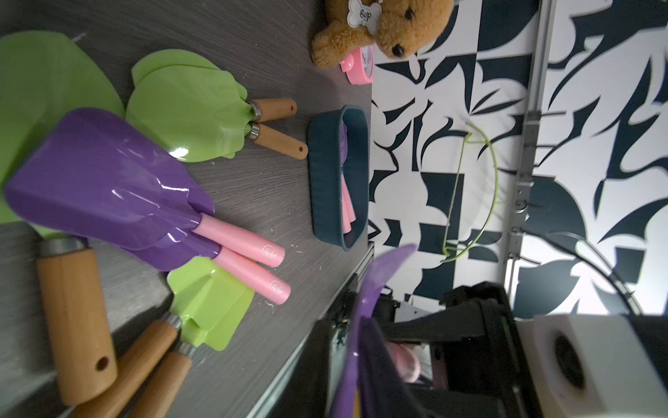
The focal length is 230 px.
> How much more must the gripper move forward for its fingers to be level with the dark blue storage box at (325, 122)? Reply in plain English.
Still 313 millimeters.
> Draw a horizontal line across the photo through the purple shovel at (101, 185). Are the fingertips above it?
No.
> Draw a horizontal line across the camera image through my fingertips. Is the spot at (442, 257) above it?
Yes.
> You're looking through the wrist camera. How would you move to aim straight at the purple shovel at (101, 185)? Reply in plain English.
Adjust 137 millimeters to the left and 35 millimeters up.
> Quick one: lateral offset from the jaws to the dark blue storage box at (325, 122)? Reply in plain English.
Should be 21 millimeters to the left.
